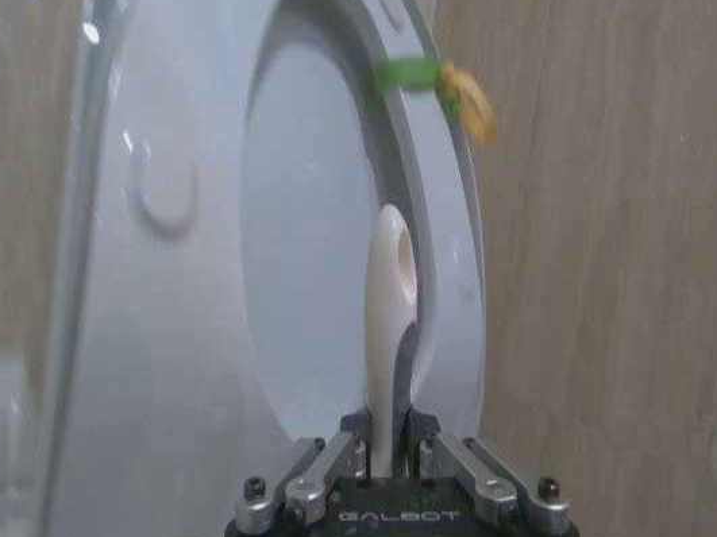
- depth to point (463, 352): 17.4in.
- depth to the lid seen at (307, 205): 16.4in.
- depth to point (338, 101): 17.6in.
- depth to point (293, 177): 16.0in.
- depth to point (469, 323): 17.7in.
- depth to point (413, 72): 17.4in.
